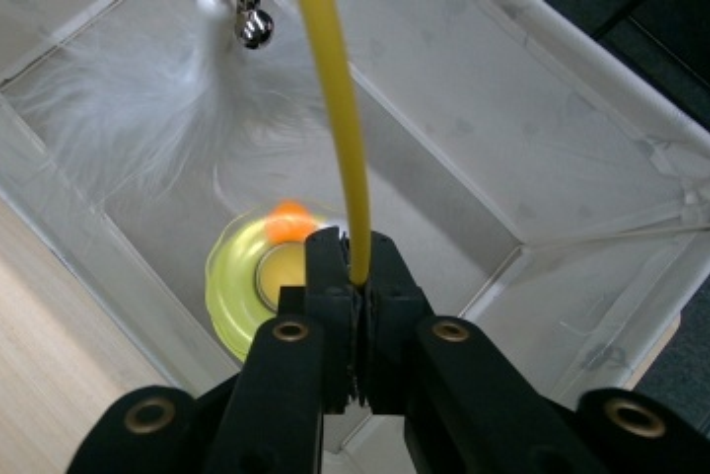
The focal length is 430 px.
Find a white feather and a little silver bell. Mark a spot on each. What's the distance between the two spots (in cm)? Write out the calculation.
White feather: at (135, 109), depth ~ 40.2 cm
Little silver bell: at (253, 28), depth ~ 40.9 cm
Gap across the image ~ 13.6 cm
Depth gap = 40.9 - 40.2 = 0.7 cm
Distance = sqrt(gap across the image**2 + depth gap**2) = sqrt(13.6**2 + 0.7**2) = 13.6 cm
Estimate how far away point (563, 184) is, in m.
0.319
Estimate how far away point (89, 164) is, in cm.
39.0
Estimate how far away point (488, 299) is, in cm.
38.7
